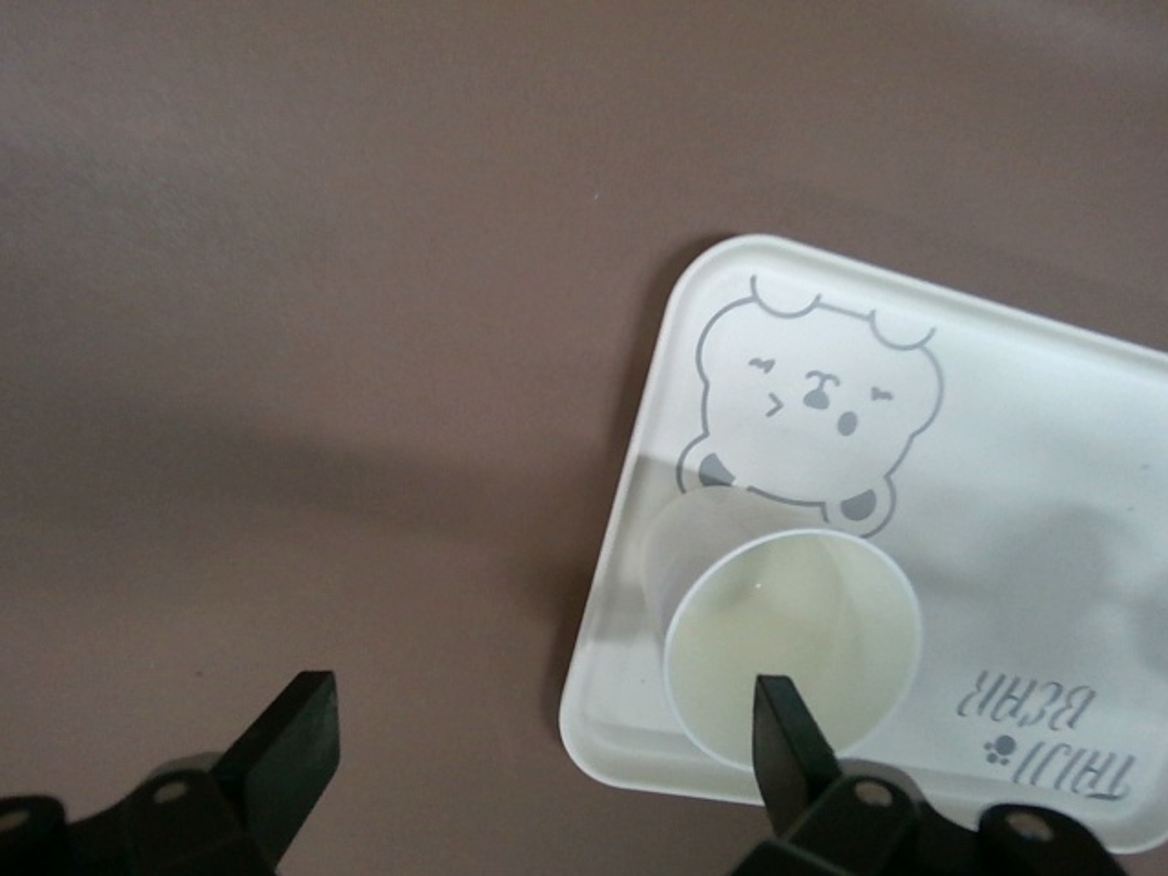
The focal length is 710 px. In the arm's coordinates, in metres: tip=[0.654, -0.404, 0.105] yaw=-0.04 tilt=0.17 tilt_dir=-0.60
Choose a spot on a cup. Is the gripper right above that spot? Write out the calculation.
Cup: pixel (756, 592)
Where the gripper would land: (521, 559)
Error right in the picture: about 0.091 m
Error up in the picture: about -0.016 m
Picture right, in the arm's axes = (cos(yaw), sin(yaw)) = (cos(-0.04), sin(-0.04)) = (0.999, -0.040)
Picture up, in the arm's axes = (-sin(yaw), cos(yaw)) = (0.040, 0.999)
Move = error right * picture right + error up * picture up = 0.091 * (0.999, -0.040) + (-0.016) * (0.040, 0.999) = (0.090, -0.020) m
Goal = tip + move = (0.654, -0.404) + (0.090, -0.020) = (0.744, -0.424) m
Distance to move = sqrt(0.090^2 + (-0.020)^2) = 0.092 m
Lined up (within 0.02 m)? 0.092 >= 0.02, so no
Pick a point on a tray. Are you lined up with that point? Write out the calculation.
Tray: pixel (968, 433)
Where the gripper would land: (521, 559)
Error right in the picture: about 0.179 m
Error up in the picture: about 0.043 m
Picture right, in the arm's axes = (cos(yaw), sin(yaw)) = (cos(-0.04), sin(-0.04)) = (0.999, -0.040)
Picture up, in the arm's axes = (-sin(yaw), cos(yaw)) = (0.040, 0.999)
Move = error right * picture right + error up * picture up = 0.179 * (0.999, -0.040) + 0.043 * (0.040, 0.999) = (0.181, 0.036) m
Goal = tip + move = (0.654, -0.404) + (0.181, 0.036) = (0.835, -0.368) m
Distance to move = sqrt(0.181^2 + 0.036^2) = 0.185 m
Lined up (within 0.02 m)? 0.185 >= 0.02, so no
